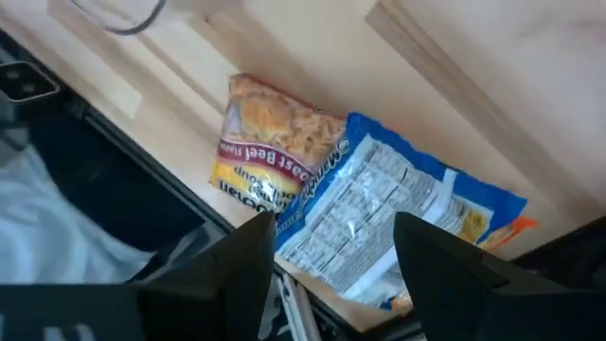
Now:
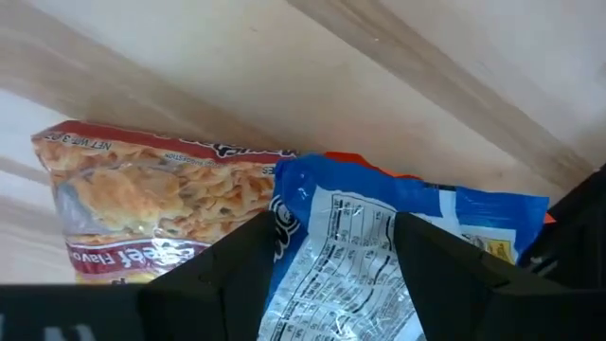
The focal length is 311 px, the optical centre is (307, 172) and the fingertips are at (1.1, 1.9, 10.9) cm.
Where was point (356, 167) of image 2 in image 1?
[394, 135]
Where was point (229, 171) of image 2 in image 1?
[319, 118]
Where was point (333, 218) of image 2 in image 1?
[371, 151]
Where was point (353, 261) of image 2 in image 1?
[374, 180]
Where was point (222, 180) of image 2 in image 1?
[313, 121]
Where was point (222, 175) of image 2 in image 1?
[314, 118]
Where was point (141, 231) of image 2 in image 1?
[262, 138]
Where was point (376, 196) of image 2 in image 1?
[402, 153]
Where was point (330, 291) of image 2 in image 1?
[357, 199]
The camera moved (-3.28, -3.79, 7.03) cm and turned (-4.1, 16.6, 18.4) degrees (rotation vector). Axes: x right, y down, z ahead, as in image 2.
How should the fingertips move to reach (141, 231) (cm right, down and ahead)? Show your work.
In image 1: (262, 138)
Lens distortion: small
Corrected for the turn = (262, 138) rotated by (4.1, -16.6, -18.4) degrees = (150, 144)
Disparity in y = 144 - 231 = -87 px
Pixels from centre = 144 - 172 = -28 px
Depth = (focal length × move down - pixels from centre × move ahead) / disparity = (311 × (-3.79) - (-28) × 7.03) / (-87) = (-1178.69 - (-196.84)) / (-87) = -981.85 / (-87) = 11.3 cm
Right of the camera = (x - centre x) × depth / focal length = (141 - 307) × 11.3 / 311 = -6.0 cm
Down from the camera = (y - centre y) × depth / focal length = (231 - 172) × 11.3 / 311 = 2.1 cm
Offset = (right, down, depth) - fingertips = (-6.0, 2.1, 11.3) - (1.1, 1.9, 10.9) = (-7.1, 0.2, 0.4) cm
Between the fingers? no
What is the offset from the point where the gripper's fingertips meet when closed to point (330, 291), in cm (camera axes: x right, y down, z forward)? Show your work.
In image 1: (357, 199)
Lens distortion: small
Corrected for the turn = (357, 199) rotated by (4.1, -16.6, -18.4) degrees = (270, 174)
Disparity in y = 174 - 291 = -117 px
Pixels from centre = 174 - 172 = 2 px
Depth = (focal length × move down - pixels from centre × move ahead) / disparity = (311 × (-3.79) - 2 × 7.03) / (-117) = (-1178.69 - 14.06) / (-117) = -1192.75 / (-117) = 10.2 cm
Right of the camera = (x - centre x) × depth / focal length = (330 - 307) × 10.2 / 311 = 0.8 cm
Down from the camera = (y - centre y) × depth / focal length = (291 - 172) × 10.2 / 311 = 3.9 cm
Offset = (right, down, depth) - fingertips = (0.8, 3.9, 10.2) - (1.1, 1.9, 10.9) = (-0.3, 2.0, -0.7) cm
Between the fingers? maybe
